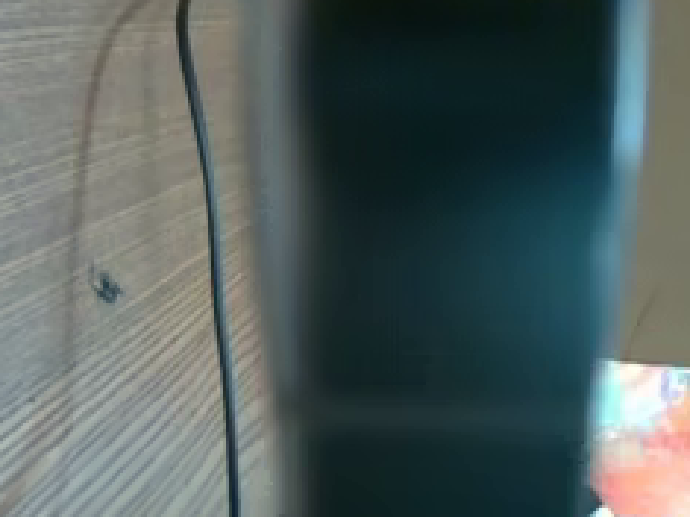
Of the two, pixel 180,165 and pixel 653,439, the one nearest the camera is pixel 180,165.
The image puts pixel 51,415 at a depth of 31 centimetres.
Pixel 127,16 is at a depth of 32 centimetres.
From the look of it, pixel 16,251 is 28 centimetres from the camera.
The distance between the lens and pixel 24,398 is 30 centimetres.
